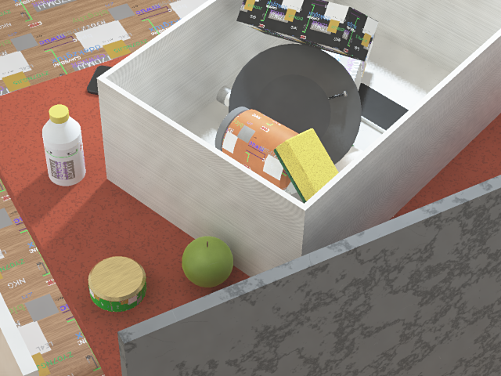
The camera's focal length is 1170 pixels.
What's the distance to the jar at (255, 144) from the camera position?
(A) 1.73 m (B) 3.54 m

(A) 1.73 m

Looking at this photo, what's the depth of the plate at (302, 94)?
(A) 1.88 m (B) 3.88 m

(A) 1.88 m

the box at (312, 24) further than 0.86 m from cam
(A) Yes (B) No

(A) Yes

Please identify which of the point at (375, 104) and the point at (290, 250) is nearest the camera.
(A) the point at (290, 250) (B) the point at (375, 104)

(A) the point at (290, 250)

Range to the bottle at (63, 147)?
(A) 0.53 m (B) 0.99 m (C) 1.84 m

(C) 1.84 m

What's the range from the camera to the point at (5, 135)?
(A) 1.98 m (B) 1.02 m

(A) 1.98 m

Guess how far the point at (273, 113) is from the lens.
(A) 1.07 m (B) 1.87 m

(B) 1.87 m

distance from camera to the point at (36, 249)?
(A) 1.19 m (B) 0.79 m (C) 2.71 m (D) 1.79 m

(C) 2.71 m

